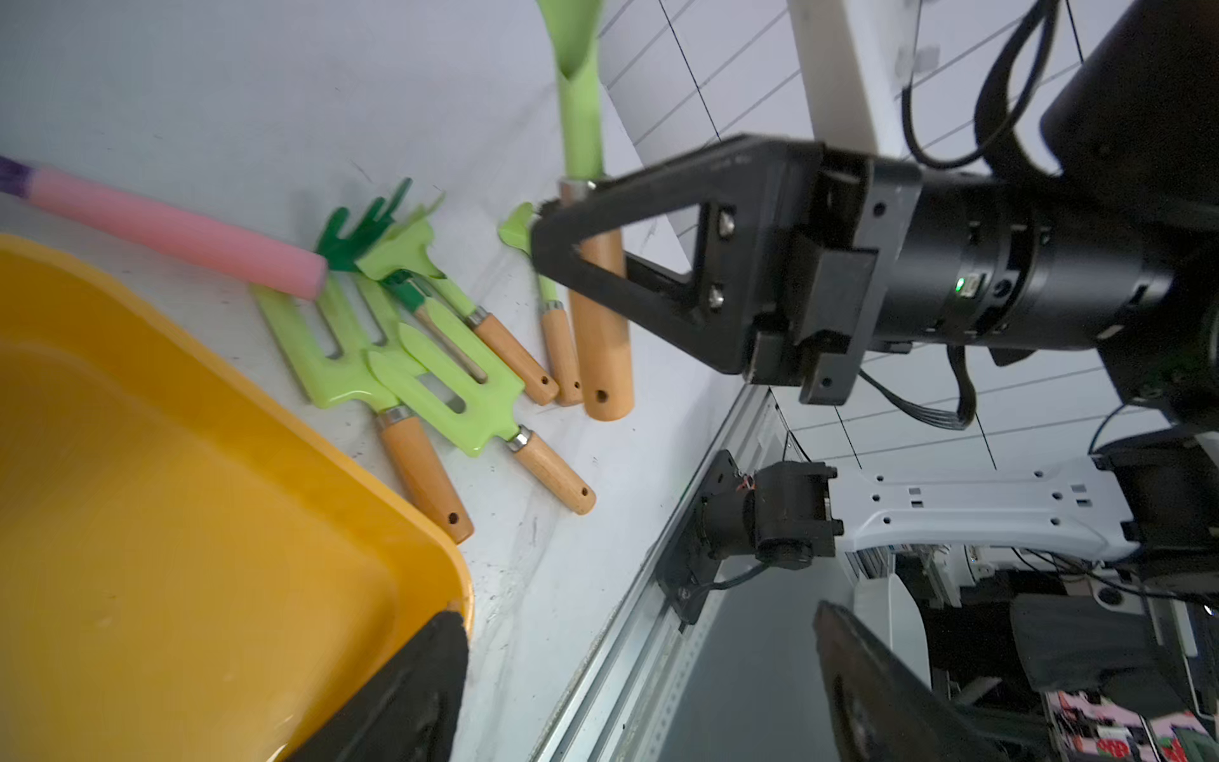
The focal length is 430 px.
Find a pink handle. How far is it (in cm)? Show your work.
Pixel: (179, 233)
Edge pixels: (169, 255), (183, 211)
Size in pixels = sqrt((183 - 169)^2 + (255 - 211)^2) = 46 px
True size: about 2.1 cm
Depth = focal length * true size / size in pixels = 430 * 2.1 / 46 = 19.6 cm
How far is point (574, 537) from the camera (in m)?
0.364
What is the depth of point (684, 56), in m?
0.556
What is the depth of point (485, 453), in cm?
31.9
